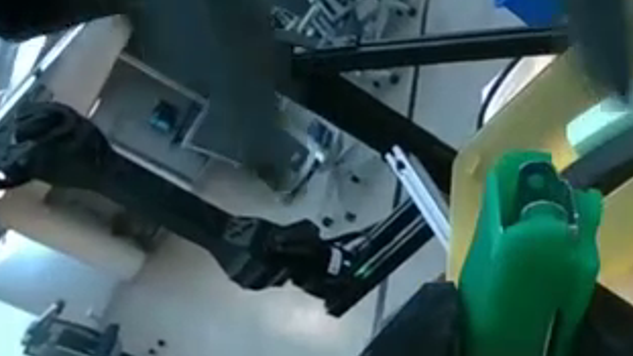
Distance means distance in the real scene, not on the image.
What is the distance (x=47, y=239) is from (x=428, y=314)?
4.88 metres

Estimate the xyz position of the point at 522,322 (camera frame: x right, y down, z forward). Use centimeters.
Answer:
(2.7, 1.9, 8.4)

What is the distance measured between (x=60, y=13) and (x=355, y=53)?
43.8cm

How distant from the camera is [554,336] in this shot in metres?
0.09

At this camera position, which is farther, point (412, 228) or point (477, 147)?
point (412, 228)

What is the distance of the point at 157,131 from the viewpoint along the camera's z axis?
4.39 metres

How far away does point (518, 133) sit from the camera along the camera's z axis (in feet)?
1.83

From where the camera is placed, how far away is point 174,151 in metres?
4.40

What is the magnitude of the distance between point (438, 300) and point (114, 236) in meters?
4.87

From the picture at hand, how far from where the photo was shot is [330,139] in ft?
11.89

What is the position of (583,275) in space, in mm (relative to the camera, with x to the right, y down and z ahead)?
(34, 13, 80)

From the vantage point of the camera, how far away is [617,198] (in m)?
0.38

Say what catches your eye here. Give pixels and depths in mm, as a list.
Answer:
- small green staple remover [522, 277]: 81 mm

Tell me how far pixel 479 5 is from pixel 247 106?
3383mm

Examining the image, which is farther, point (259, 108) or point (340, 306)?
point (340, 306)

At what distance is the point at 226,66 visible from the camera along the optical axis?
0.10m

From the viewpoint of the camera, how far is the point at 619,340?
7.3 centimetres

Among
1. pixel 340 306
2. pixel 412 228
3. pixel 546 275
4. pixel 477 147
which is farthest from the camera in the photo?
pixel 340 306
